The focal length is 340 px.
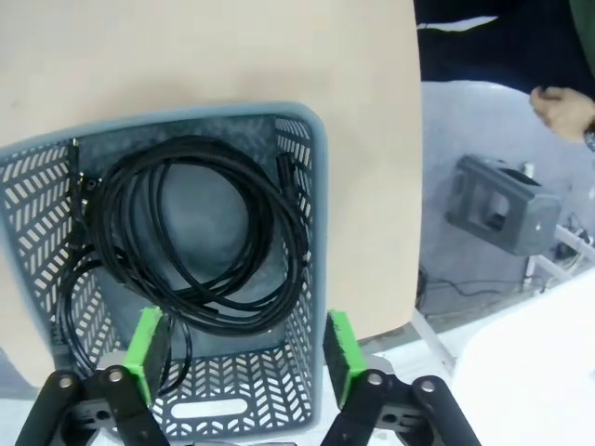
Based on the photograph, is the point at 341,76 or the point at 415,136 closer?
the point at 341,76

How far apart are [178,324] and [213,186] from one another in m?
0.17

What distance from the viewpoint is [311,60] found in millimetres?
282

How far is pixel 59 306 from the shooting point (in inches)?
8.57

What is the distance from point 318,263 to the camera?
0.734 ft

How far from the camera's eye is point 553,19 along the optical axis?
353mm

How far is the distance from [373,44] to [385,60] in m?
0.02

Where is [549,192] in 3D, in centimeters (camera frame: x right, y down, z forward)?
(97.5, -14.6, 104.9)

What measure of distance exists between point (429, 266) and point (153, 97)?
4.938 feet

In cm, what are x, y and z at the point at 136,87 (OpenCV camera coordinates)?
(-14.4, -12.7, 25.9)

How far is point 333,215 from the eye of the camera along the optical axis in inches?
13.83

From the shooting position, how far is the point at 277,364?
37.7 centimetres

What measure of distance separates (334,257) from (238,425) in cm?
20.9

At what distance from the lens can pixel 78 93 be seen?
247 mm

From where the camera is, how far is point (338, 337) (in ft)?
0.42

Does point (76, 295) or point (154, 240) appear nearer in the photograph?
point (76, 295)

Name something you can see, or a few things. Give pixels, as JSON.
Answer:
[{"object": "coiled cables", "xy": [200, 231]}]

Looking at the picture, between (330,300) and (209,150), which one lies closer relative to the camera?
(209,150)
